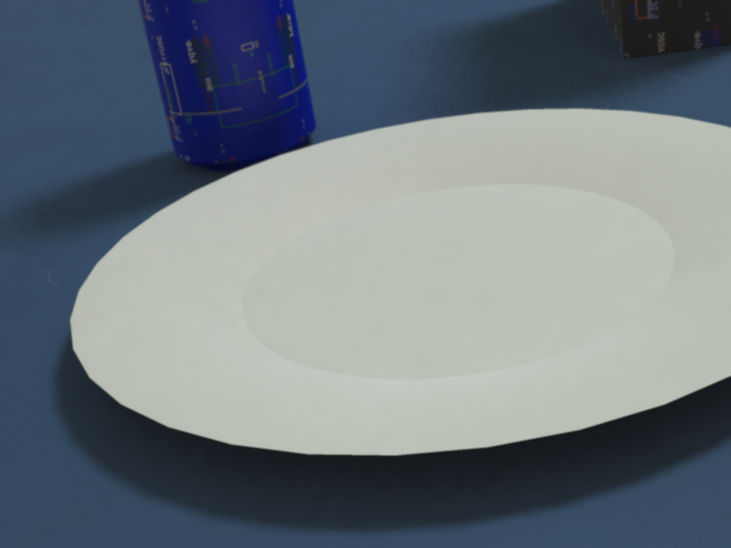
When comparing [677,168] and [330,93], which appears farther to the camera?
[330,93]

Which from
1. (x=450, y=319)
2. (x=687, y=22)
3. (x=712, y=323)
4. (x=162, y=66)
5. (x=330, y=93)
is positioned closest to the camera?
(x=712, y=323)

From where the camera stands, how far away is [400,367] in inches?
12.02

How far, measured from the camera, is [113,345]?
322 millimetres

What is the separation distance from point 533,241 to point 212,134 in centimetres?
16.1

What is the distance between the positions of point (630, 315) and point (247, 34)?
8.30 inches

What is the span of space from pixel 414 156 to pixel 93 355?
15.9 centimetres

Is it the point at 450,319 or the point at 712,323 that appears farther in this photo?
the point at 450,319

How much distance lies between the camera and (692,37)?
52.7 cm

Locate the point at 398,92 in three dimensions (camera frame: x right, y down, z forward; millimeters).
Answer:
(15, -84, 544)

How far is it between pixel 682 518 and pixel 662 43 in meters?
0.335

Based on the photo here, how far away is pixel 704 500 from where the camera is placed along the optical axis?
24.4cm

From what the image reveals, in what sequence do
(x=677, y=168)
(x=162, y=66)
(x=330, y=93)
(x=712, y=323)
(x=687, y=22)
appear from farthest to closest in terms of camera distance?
(x=330, y=93)
(x=687, y=22)
(x=162, y=66)
(x=677, y=168)
(x=712, y=323)

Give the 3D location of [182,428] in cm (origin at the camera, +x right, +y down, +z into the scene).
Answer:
(-4.3, 3.6, 27.5)

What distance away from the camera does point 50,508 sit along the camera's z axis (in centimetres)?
28.0

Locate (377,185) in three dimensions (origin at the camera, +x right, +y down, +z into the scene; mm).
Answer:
(4, -32, 419)

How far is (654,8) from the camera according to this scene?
523 mm

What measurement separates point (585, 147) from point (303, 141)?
0.128 meters

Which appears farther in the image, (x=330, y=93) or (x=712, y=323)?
(x=330, y=93)

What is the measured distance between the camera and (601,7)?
614 millimetres

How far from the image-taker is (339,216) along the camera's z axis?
1.334ft

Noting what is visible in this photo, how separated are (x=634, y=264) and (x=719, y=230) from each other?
27 mm

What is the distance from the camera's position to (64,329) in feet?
1.209
